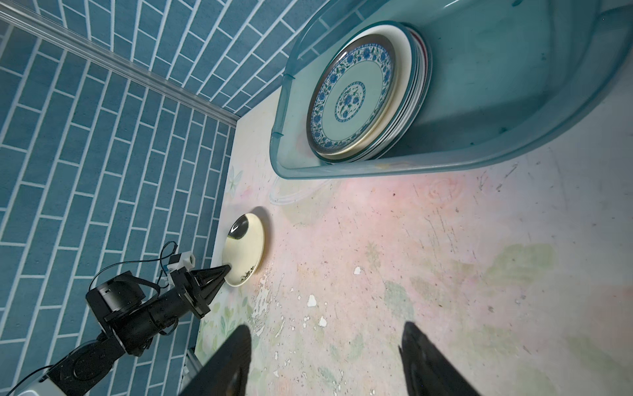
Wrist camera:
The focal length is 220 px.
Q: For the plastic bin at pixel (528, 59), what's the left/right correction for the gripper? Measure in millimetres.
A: For the plastic bin at pixel (528, 59): 197 millimetres right.
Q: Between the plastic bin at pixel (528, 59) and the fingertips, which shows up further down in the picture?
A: In the picture, the fingertips appear further down.
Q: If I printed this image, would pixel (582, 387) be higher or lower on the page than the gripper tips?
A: Pixel (582, 387) is lower in the image.
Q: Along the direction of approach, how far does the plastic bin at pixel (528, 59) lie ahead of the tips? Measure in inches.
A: It's 7.3 inches.
